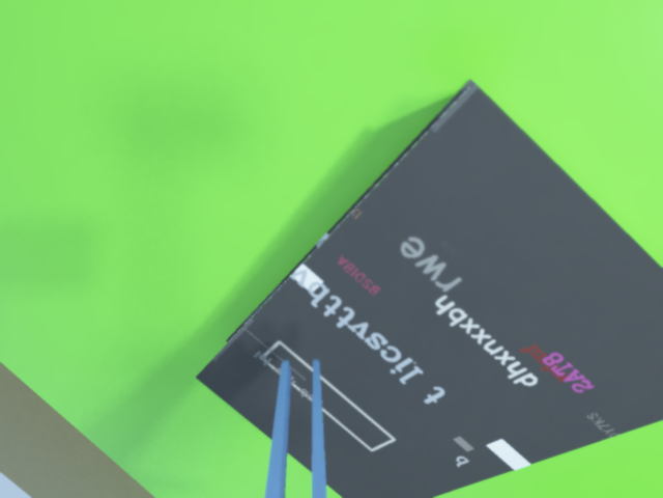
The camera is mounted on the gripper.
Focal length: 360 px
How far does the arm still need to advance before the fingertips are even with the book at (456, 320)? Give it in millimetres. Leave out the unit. 9
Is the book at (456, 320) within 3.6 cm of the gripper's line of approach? no
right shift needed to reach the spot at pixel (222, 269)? no
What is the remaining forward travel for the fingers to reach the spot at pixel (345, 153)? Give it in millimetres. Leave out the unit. 64
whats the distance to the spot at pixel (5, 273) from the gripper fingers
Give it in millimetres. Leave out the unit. 247
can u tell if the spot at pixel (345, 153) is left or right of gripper right
